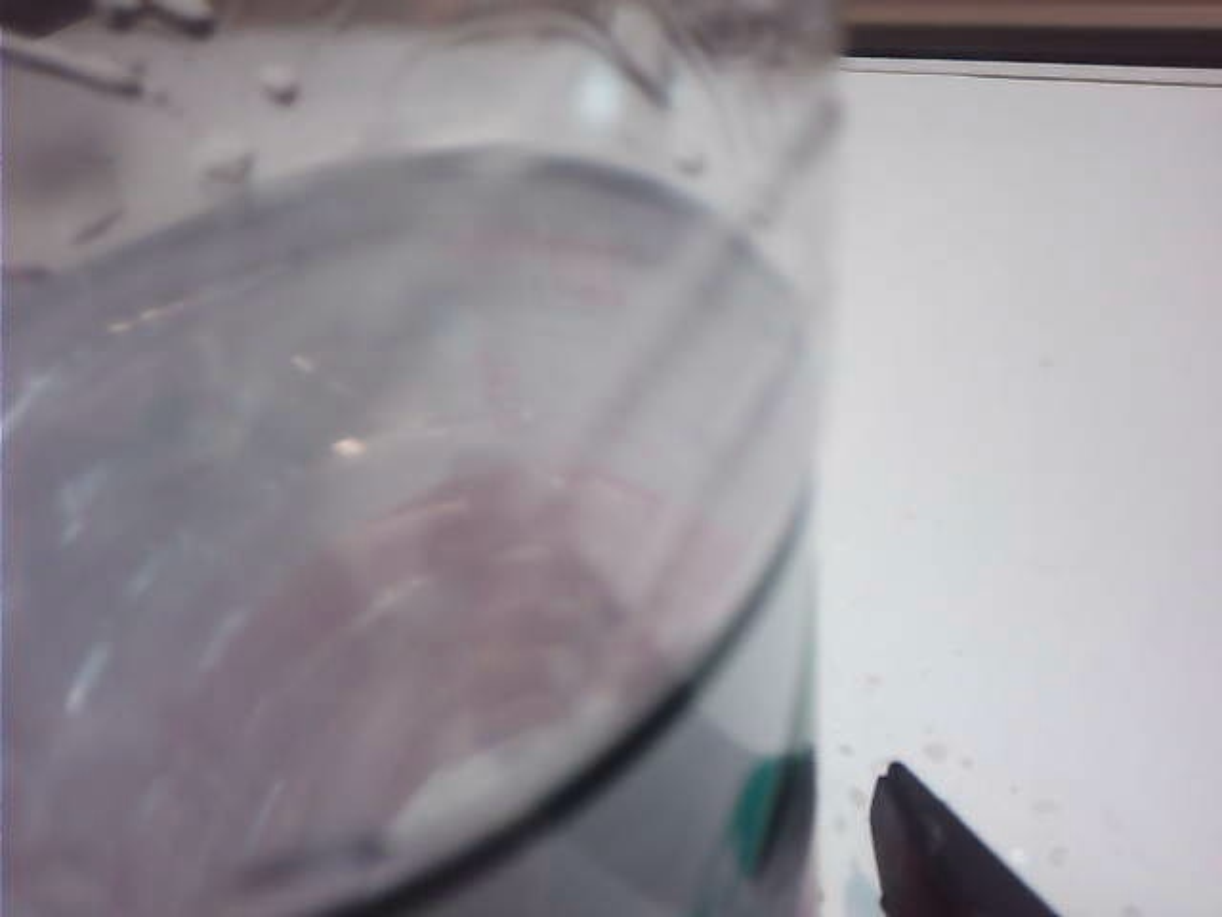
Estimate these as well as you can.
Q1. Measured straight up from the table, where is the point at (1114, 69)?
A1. 0 cm

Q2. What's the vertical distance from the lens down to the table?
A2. 15 cm

